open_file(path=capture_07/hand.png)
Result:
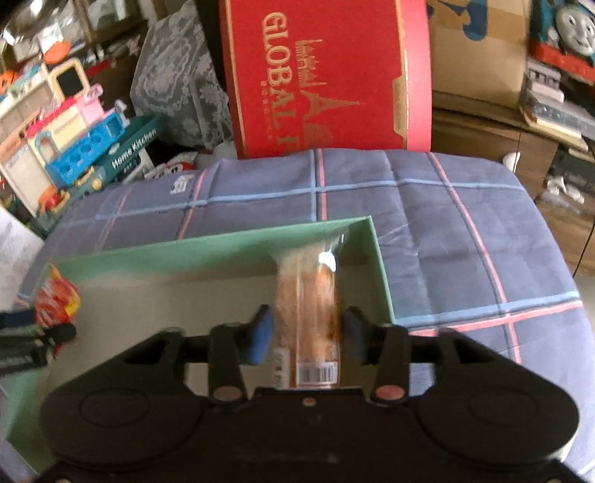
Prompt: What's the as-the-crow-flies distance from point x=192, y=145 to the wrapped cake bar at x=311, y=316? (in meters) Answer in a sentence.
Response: The straight-line distance between point x=192, y=145 and the wrapped cake bar at x=311, y=316 is 0.952 meters.

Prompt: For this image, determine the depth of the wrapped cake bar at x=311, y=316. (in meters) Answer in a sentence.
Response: The wrapped cake bar at x=311, y=316 lies at roughly 0.132 meters from the camera.

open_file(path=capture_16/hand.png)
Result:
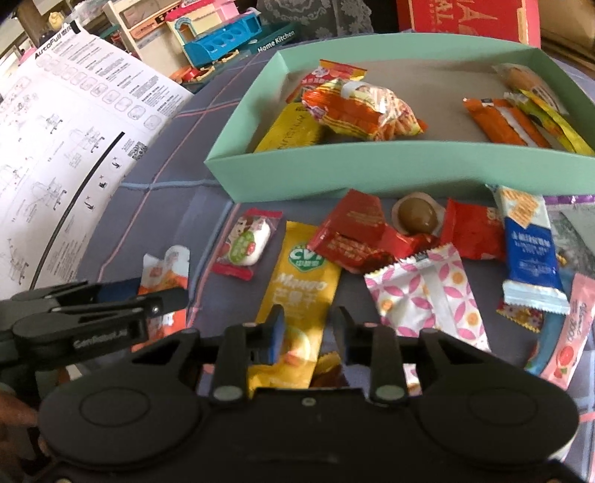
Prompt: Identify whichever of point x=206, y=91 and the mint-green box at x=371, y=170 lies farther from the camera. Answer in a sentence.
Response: Of point x=206, y=91 and the mint-green box at x=371, y=170, the camera is farther from point x=206, y=91.

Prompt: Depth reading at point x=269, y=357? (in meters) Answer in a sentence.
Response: Seen from the camera, point x=269, y=357 lies at a depth of 0.095 meters.

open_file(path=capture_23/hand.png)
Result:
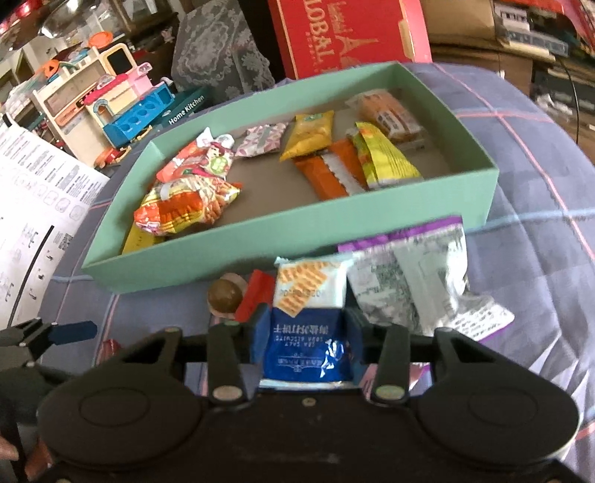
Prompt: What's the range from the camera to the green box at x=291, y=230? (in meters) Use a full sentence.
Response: The camera's distance to the green box at x=291, y=230 comes out to 0.185 meters.

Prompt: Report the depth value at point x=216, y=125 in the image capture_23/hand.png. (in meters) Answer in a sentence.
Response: Point x=216, y=125 in the image capture_23/hand.png appears at a camera distance of 0.356 meters.

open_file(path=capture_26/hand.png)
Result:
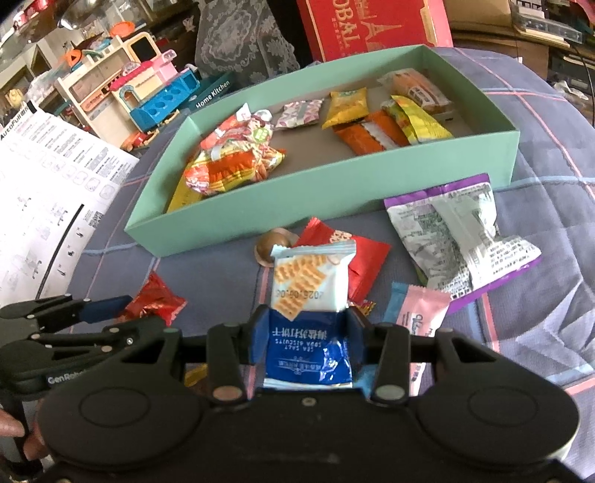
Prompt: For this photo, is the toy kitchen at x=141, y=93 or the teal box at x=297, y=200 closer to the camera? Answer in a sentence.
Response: Comparing the toy kitchen at x=141, y=93 with the teal box at x=297, y=200, the nearer to the camera is the teal box.

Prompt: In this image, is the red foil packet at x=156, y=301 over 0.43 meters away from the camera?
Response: No

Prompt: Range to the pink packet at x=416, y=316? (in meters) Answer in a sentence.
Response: The pink packet at x=416, y=316 is at a depth of 0.146 meters.

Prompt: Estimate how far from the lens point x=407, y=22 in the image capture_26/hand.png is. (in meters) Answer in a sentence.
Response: The camera is separated from point x=407, y=22 in the image capture_26/hand.png by 0.435 meters.

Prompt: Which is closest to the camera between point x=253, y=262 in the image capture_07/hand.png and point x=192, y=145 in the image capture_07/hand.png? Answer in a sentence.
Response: Between point x=253, y=262 in the image capture_07/hand.png and point x=192, y=145 in the image capture_07/hand.png, the lens is nearest to point x=253, y=262 in the image capture_07/hand.png.

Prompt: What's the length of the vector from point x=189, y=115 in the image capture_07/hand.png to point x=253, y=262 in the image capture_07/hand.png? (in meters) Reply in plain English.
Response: Straight-line distance, point x=189, y=115 in the image capture_07/hand.png to point x=253, y=262 in the image capture_07/hand.png: 0.783 meters.

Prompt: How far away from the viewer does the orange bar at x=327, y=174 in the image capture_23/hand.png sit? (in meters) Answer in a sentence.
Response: The camera's distance to the orange bar at x=327, y=174 in the image capture_23/hand.png comes out to 0.233 meters.

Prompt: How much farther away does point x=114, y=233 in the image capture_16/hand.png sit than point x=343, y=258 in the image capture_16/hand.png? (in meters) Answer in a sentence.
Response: The front-to-back separation from point x=343, y=258 in the image capture_16/hand.png back to point x=114, y=233 in the image capture_16/hand.png is 0.127 meters.

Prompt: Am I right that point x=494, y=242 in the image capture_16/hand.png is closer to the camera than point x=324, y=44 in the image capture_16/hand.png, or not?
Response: Yes

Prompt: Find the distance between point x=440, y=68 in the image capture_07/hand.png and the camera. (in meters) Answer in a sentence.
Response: Measured from the camera, point x=440, y=68 in the image capture_07/hand.png is 0.382 meters away.

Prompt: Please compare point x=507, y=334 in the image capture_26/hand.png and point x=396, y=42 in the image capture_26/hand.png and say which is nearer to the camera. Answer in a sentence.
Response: In the comparison between point x=507, y=334 in the image capture_26/hand.png and point x=396, y=42 in the image capture_26/hand.png, the closer to the camera is point x=507, y=334 in the image capture_26/hand.png.

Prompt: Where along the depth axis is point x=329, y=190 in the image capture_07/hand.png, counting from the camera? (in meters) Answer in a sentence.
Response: The distance from the camera to point x=329, y=190 in the image capture_07/hand.png is 0.305 meters.

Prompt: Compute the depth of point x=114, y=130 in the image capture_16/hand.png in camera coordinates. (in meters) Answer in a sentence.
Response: The distance between the lens and point x=114, y=130 in the image capture_16/hand.png is 0.426 meters.

